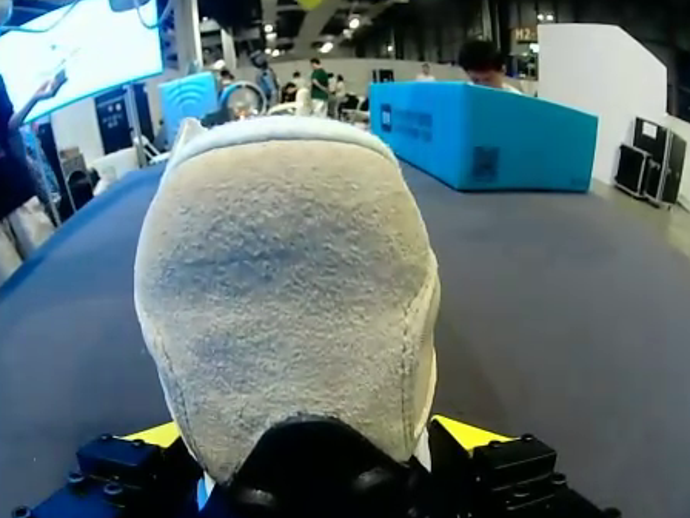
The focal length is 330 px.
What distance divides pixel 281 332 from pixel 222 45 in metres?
6.787

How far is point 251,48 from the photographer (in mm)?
5215

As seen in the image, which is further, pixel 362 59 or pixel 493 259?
pixel 362 59

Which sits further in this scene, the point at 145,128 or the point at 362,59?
the point at 362,59

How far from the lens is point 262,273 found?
62 millimetres

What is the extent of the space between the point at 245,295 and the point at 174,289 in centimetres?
1.6

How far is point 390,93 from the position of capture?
0.537 metres

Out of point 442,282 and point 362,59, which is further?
point 362,59

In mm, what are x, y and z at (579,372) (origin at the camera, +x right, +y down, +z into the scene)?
(136, 58, 141)

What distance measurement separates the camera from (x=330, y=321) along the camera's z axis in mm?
65

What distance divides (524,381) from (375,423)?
117 millimetres

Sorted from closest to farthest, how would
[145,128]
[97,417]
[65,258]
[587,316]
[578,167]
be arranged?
[97,417] < [587,316] < [65,258] < [578,167] < [145,128]

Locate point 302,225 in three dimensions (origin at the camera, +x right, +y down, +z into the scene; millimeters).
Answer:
(-8, -7, 62)

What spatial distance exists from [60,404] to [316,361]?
0.182 metres

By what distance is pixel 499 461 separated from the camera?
62 millimetres

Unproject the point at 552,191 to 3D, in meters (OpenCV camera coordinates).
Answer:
(0.326, -0.116, 0.430)

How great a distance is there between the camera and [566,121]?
37.7cm

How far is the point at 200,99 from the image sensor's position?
2.611m

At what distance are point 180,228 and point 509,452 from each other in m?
0.097

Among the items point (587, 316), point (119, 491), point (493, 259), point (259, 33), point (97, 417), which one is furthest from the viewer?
point (259, 33)

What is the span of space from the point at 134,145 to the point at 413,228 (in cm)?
437.6

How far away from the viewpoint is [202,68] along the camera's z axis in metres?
2.935

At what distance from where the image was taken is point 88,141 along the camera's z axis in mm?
3270
